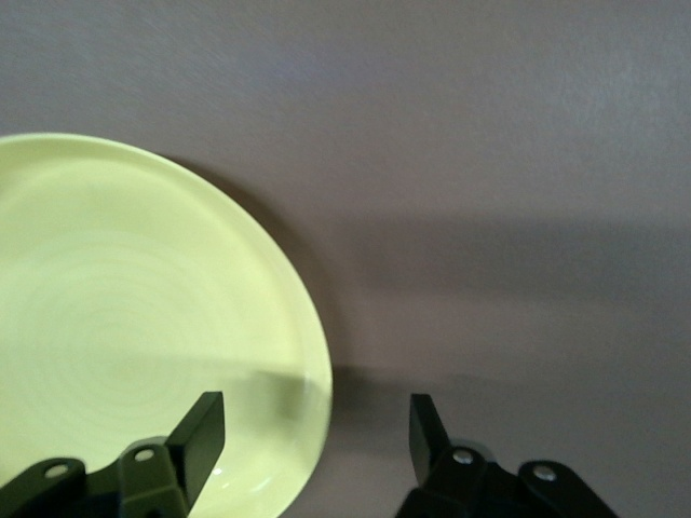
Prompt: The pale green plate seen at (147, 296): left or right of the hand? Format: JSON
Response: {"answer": "left"}

